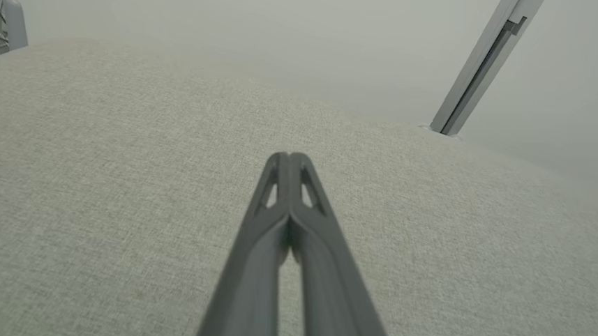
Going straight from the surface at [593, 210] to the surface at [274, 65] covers 0.585 m.
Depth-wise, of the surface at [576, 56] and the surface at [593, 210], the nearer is the surface at [593, 210].
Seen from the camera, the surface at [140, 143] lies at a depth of 0.275 m.
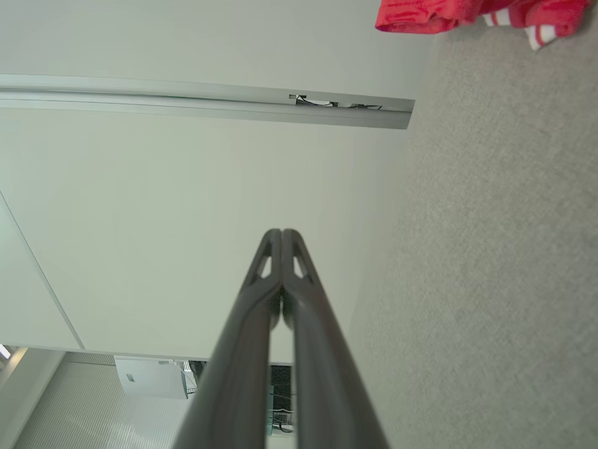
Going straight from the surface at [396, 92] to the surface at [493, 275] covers 0.537 m.
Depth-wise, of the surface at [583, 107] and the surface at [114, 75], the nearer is the surface at [583, 107].
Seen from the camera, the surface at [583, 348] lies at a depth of 0.137 m.
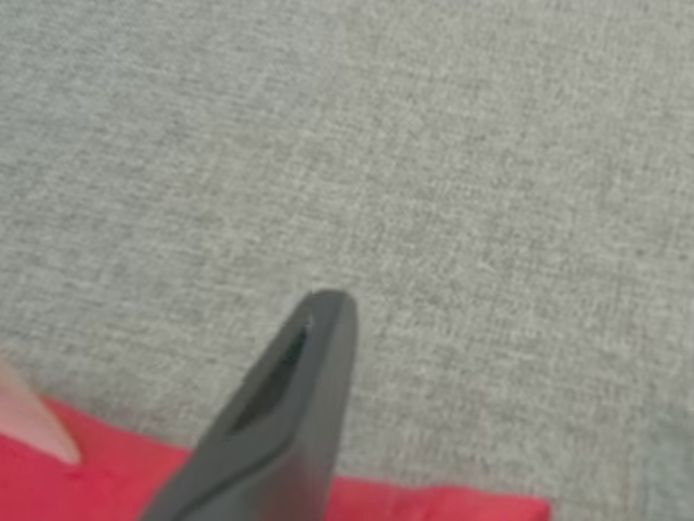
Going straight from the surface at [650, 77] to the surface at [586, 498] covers 0.087 m.
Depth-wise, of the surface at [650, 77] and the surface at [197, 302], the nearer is the surface at [197, 302].
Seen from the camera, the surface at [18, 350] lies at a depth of 0.135 m.
